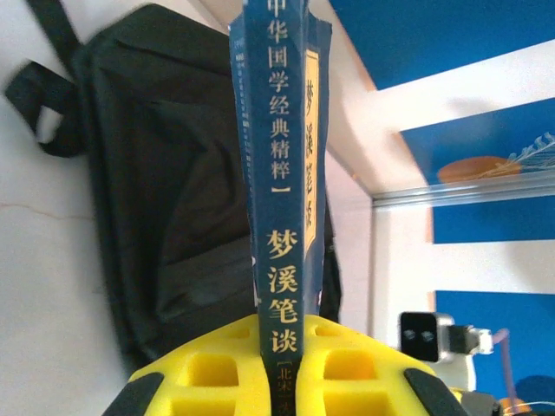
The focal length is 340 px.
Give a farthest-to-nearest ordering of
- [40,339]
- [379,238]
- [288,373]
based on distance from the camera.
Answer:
[379,238], [40,339], [288,373]

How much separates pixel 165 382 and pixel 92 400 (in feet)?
0.878

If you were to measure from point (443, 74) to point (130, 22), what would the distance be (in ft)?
1.453

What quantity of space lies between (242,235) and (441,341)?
20.3 cm

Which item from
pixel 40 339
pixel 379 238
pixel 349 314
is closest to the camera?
pixel 40 339

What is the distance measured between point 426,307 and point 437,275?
0.260ft

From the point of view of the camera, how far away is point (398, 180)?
836 millimetres

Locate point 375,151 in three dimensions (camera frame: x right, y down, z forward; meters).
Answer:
(0.206, -0.120, 0.723)

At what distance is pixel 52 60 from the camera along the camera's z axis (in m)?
0.265

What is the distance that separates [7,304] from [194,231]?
136 mm

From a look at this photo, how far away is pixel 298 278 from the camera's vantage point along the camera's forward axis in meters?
0.064

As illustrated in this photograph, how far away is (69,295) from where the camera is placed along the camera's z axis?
0.850ft

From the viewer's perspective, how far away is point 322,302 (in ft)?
1.507

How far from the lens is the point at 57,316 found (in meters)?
0.250

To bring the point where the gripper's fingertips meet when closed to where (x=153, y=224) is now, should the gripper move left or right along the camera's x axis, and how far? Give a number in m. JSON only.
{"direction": "left", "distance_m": 0.100}

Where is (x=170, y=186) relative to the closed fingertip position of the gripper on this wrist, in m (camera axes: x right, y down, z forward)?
(-0.089, -0.052, 0.182)

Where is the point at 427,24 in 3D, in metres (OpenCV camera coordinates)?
(0.193, -0.235, 0.434)

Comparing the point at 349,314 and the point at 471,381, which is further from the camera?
the point at 349,314

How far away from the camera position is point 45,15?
26.2 cm

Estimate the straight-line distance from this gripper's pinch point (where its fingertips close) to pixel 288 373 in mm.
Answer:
25

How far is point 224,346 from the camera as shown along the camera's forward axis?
2.91 inches

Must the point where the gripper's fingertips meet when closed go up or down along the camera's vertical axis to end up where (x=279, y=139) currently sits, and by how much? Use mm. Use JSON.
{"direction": "up", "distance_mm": 46}

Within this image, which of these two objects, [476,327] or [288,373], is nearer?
[288,373]

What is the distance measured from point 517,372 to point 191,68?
78.8 centimetres

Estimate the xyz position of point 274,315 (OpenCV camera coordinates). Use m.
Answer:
(-0.001, 0.021, 0.066)

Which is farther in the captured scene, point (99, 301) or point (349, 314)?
point (349, 314)

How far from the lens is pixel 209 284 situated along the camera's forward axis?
31.6 centimetres
